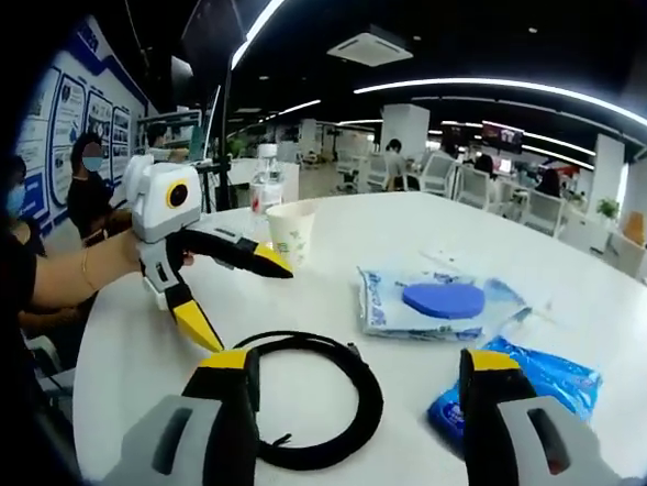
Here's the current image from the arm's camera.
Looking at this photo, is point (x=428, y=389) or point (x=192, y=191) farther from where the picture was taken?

point (x=192, y=191)

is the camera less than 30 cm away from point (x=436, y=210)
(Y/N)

N

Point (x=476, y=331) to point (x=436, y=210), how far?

60.1 cm

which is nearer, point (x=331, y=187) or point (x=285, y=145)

point (x=285, y=145)

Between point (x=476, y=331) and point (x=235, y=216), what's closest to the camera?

point (x=476, y=331)

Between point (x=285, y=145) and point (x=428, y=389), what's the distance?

278.6 cm

